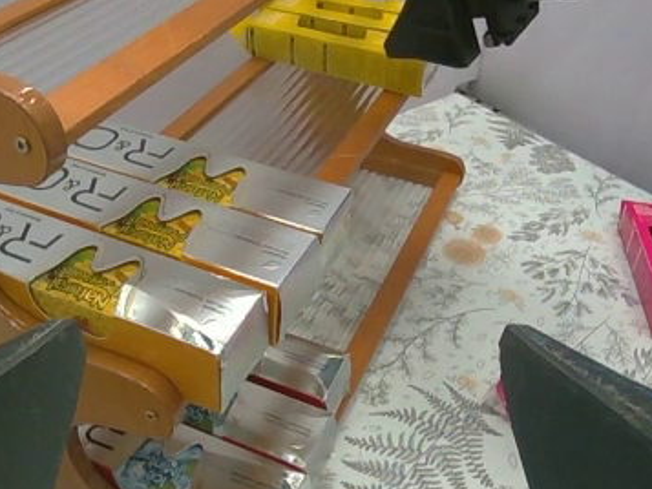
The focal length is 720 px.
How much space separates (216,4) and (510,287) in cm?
39.5

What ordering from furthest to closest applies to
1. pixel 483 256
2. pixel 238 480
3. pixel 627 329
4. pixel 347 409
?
pixel 483 256 > pixel 627 329 > pixel 347 409 > pixel 238 480

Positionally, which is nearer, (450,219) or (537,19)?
(450,219)

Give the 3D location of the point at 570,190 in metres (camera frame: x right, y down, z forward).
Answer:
(0.264, -0.058, 0.786)

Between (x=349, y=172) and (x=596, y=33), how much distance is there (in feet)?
1.573

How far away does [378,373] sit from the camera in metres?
0.562

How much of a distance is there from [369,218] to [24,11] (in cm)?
43.1

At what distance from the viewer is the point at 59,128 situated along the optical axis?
26.0cm

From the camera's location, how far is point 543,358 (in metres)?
0.128

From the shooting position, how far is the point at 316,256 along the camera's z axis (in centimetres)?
37.6

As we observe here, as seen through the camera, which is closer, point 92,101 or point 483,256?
point 92,101

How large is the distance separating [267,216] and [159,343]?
100 mm

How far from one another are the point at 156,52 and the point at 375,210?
0.431m

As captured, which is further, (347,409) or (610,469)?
(347,409)

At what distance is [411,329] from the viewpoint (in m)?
0.602

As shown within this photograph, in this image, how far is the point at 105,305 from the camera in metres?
0.321

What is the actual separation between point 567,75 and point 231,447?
25.80 inches

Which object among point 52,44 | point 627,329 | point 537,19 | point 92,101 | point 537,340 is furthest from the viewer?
point 537,19

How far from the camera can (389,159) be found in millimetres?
772

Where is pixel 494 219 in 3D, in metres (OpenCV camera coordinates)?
(0.170, -0.025, 0.733)

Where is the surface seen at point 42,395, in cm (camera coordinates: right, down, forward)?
(-5.0, 2.7, 12.5)

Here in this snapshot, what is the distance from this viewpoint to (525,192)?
0.777m

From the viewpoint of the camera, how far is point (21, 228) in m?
0.359
